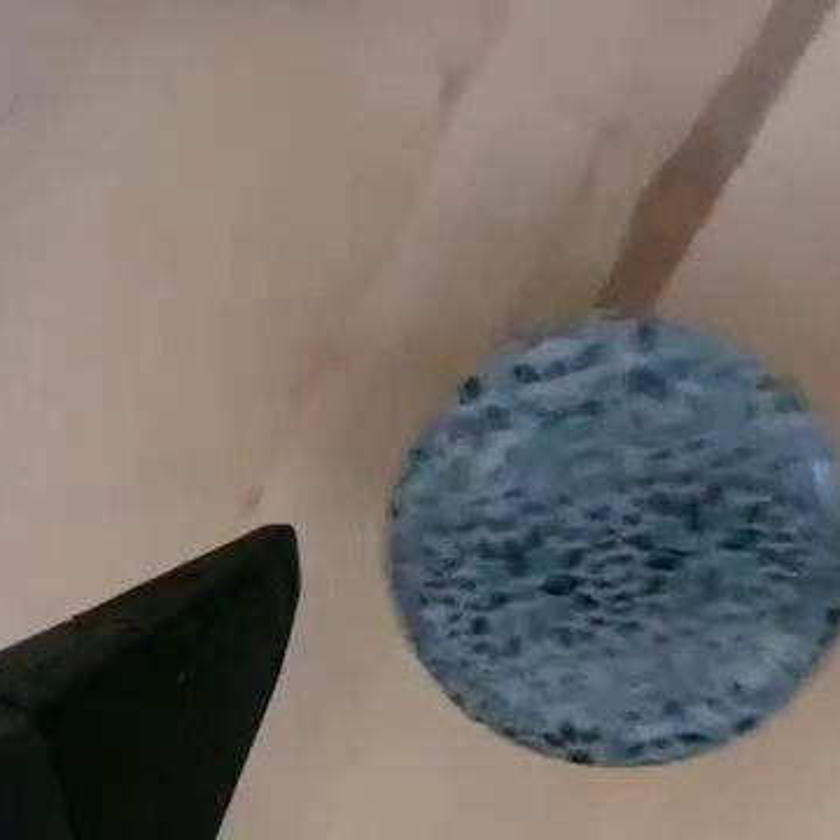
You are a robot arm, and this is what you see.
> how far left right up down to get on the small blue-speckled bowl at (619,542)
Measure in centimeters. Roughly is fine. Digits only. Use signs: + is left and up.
0, 1
